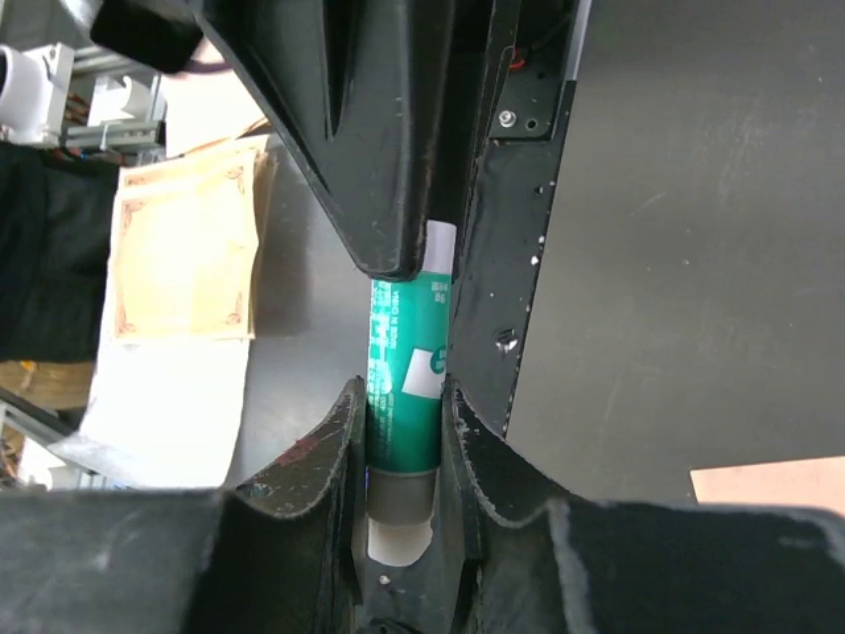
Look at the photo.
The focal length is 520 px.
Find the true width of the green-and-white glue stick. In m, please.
Probably around 0.017 metres.

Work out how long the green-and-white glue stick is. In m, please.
Estimated 0.069 metres.

